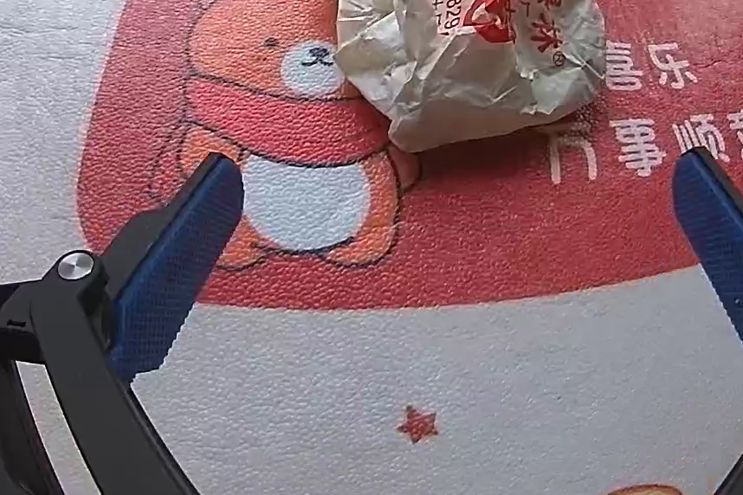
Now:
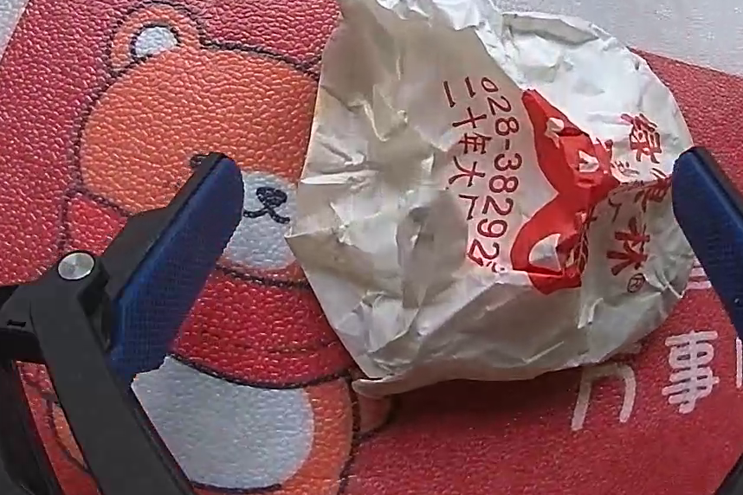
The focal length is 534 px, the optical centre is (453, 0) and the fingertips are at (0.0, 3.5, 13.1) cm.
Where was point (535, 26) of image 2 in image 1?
out of view
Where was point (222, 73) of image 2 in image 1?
out of view
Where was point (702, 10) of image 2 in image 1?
out of view
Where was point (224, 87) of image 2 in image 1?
[278, 1]
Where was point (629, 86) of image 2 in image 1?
out of view
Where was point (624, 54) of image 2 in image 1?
out of view
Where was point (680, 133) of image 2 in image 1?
out of view
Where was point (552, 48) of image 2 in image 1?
out of view
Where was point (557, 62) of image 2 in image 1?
out of view
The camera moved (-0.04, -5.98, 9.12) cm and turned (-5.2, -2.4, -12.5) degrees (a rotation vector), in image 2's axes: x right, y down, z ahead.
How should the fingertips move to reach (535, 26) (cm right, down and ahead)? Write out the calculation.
Same point in image 1: out of view, so can't triangulate
Depth by eye ≈ 14.6 cm
Right of the camera = (x - centre x) * depth / focal length = (535 - 453) * 14.6 / 534 = 2.2 cm
Down from the camera = (y - centre y) * depth / focal length = (26 - 0) * 14.6 / 534 = 0.7 cm
From the fingertips = (right, down, depth) - fingertips = (2.2, 0.7, 14.6) - (0.0, 3.5, 13.1) = (2.2, -2.8, 1.5) cm
Would closing now pinch that exact spot? no
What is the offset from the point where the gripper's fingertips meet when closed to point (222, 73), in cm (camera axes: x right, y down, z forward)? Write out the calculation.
Same point in image 1: out of view, so can't triangulate
Depth by eye ≈ 13.8 cm
Right of the camera ≈ -6.4 cm
Down from the camera ≈ 2.0 cm
From the fingertips = (right, down, depth) - fingertips = (-6.4, 2.0, 13.8) - (0.0, 3.5, 13.1) = (-6.4, -1.5, 0.7) cm
Would closing now pinch that exact spot? no
